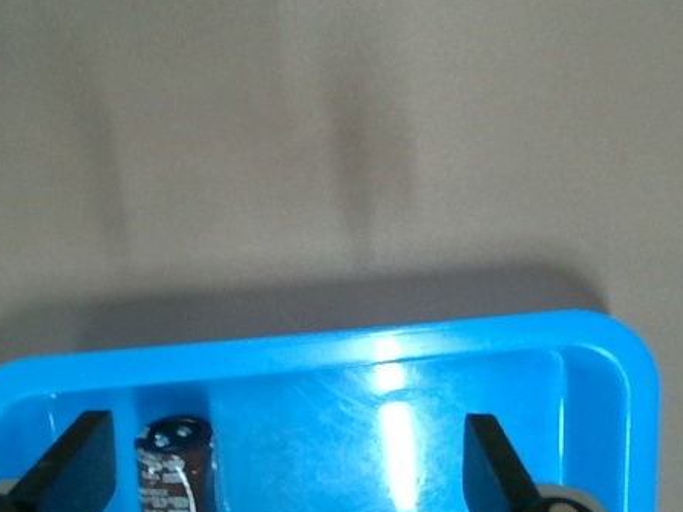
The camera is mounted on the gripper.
From the gripper's perspective, how far above or below its aim is the capacitor at (175,498) in mm? Leave out the unit. Use signs: + is down.
+46
Robot, is the tray at (339,354) under 30 millimetres from your finger tips?
no
How much further along its pointing direction must the tool tip go to reach the level of the capacitor at (175,498) in mm? Leave out the unit.
51
How far left or right of the fingertips is the capacitor at (175,498) in mm? Leave out the unit. Use signs: + is right.
-46
